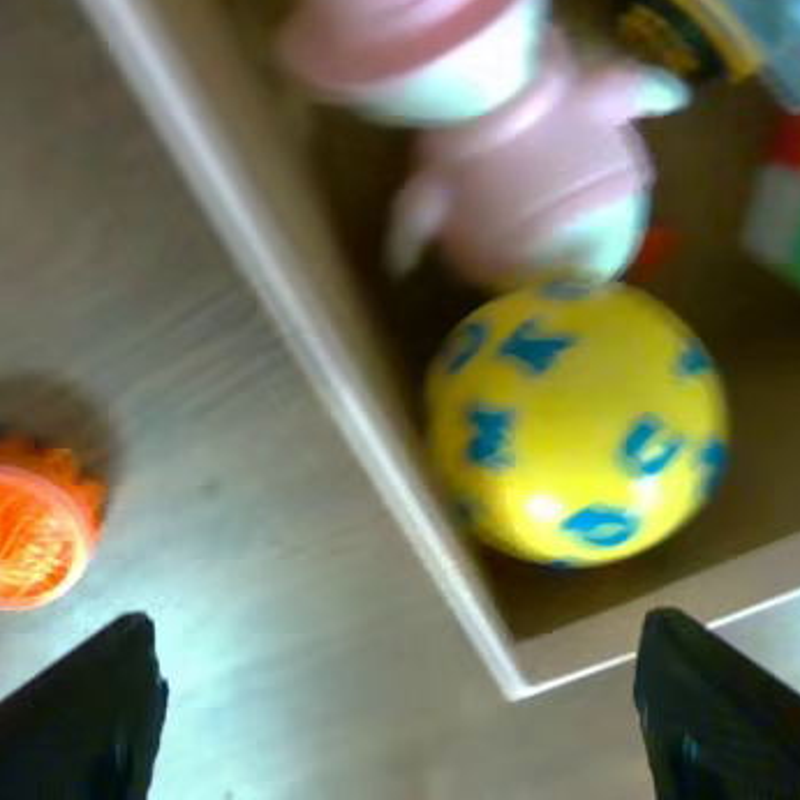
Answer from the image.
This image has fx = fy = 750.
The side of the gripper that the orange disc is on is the left.
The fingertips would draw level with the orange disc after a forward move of 117mm.
